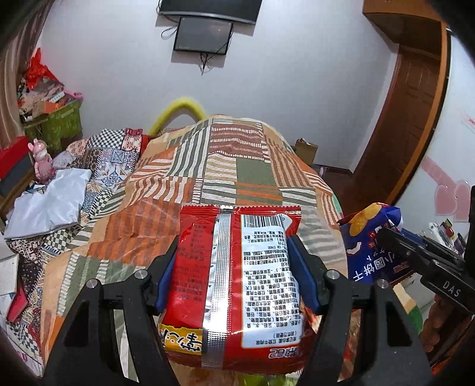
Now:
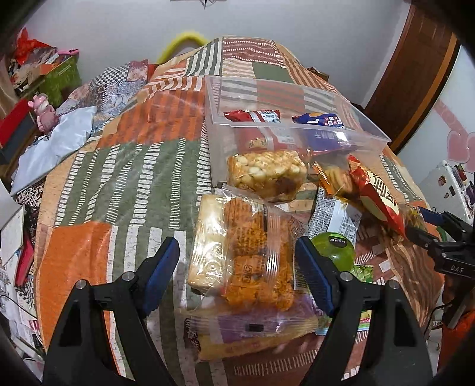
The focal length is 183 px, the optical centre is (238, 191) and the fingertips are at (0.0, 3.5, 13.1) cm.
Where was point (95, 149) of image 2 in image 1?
[87, 255]
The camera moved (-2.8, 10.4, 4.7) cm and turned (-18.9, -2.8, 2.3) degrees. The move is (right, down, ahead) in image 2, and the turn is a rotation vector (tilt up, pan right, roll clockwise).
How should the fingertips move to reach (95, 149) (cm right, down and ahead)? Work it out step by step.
In image 1: (87, 255)
Lens distortion: too large to triangulate
Depth ≈ 20.7 cm
Right of the camera ≈ -21.4 cm
Down from the camera ≈ -6.3 cm
From the fingertips = (right, down, depth) - fingertips = (-21.4, -6.3, 20.7) - (0.0, 3.5, 13.1) = (-21.4, -9.8, 7.6) cm
Between the fingers? no
